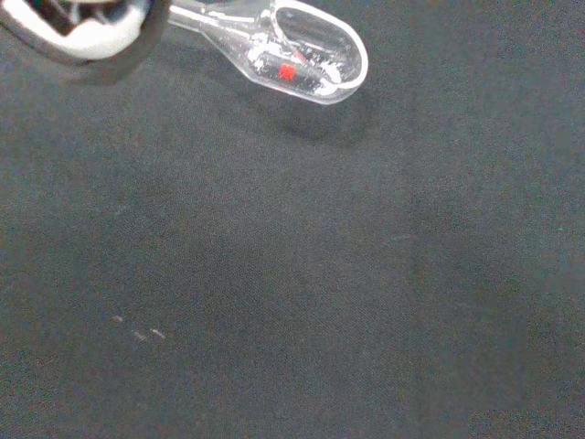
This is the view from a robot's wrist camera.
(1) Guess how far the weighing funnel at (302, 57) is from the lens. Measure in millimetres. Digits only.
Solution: 233
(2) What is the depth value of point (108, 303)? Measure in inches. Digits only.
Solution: 7.9
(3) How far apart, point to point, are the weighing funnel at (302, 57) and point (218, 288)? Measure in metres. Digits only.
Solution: 0.102
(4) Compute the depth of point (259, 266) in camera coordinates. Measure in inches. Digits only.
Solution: 8.5
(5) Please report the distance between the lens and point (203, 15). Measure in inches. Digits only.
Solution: 9.4
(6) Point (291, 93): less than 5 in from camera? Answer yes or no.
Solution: No.
